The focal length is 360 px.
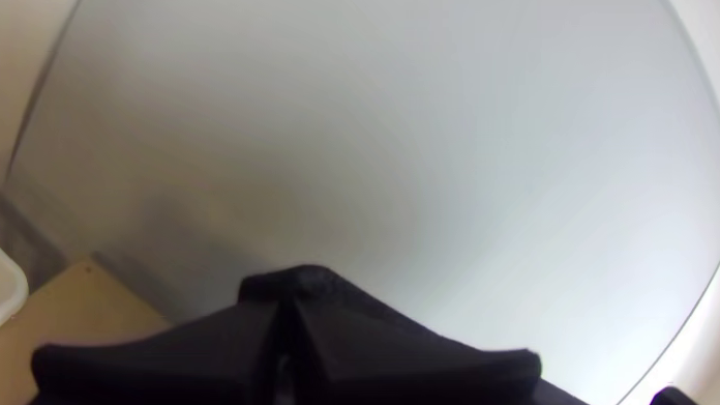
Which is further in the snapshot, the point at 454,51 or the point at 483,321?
the point at 483,321

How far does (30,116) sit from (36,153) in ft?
0.294

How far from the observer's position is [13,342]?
0.844 ft

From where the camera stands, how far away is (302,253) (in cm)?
61.6

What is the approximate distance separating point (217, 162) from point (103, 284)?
11.41 inches

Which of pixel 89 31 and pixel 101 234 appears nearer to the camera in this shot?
pixel 89 31

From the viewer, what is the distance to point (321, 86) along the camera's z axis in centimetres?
55.1

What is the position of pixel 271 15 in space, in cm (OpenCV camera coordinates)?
(-13.2, -31.0, 51.7)

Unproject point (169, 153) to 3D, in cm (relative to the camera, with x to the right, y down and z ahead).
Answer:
(-33.2, -8.8, 56.0)

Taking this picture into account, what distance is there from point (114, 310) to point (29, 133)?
1.591ft

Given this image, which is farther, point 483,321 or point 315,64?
point 483,321

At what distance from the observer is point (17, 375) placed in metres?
0.231

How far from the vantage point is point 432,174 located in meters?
0.595

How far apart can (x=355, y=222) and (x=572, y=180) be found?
1.442ft

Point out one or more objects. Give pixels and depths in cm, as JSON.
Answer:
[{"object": "wooden table", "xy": [84, 304], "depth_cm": 40.0}]

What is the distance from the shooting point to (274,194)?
0.588 meters

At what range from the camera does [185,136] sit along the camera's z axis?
554 mm

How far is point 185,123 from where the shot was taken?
0.549m
